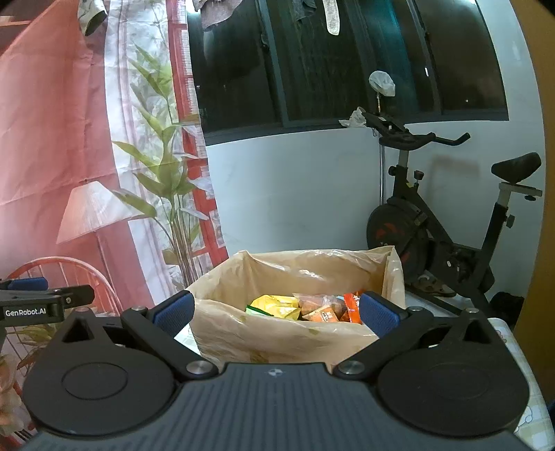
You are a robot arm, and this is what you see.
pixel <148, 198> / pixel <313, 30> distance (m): 1.62
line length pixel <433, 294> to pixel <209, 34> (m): 2.00
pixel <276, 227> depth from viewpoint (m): 1.37
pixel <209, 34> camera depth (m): 1.19
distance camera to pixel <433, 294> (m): 1.25
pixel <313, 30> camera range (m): 1.41
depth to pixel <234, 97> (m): 1.32
